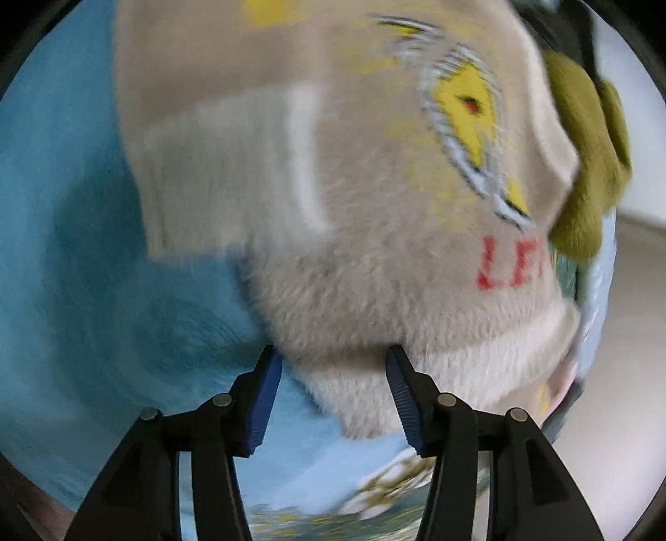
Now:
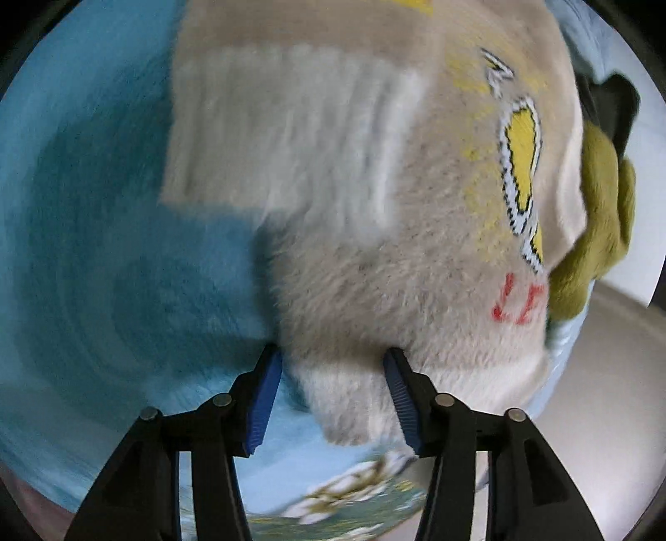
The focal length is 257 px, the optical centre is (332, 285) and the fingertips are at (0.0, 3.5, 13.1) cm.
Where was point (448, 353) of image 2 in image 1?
[447, 334]
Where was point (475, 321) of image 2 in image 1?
[462, 296]
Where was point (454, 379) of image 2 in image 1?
[463, 359]
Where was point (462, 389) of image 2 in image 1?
[475, 366]
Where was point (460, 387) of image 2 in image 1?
[472, 364]
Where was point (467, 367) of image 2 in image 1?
[473, 343]
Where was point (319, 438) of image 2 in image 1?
[340, 435]
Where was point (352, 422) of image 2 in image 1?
[365, 419]
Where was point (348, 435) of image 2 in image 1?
[363, 431]
